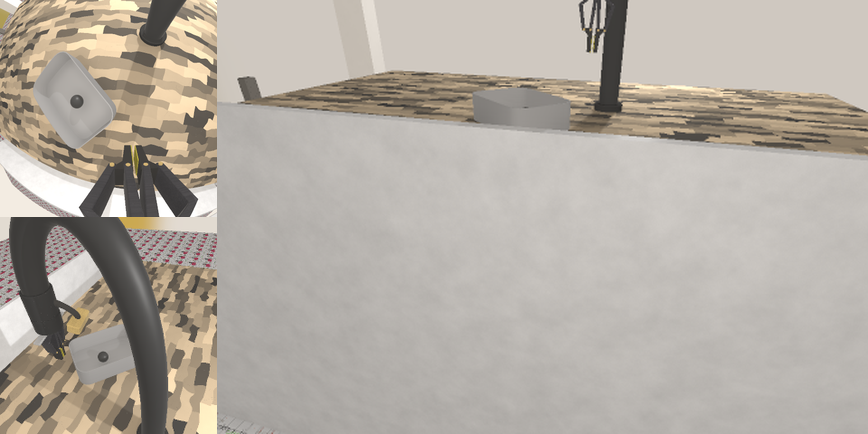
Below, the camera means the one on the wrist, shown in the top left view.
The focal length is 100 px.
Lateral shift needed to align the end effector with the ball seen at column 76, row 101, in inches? Left 5.8 inches.
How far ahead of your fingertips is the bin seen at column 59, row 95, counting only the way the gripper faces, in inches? 7.7 inches.
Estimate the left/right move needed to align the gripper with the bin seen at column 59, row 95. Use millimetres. Left 239 millimetres.
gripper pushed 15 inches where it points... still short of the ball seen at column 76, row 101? No.
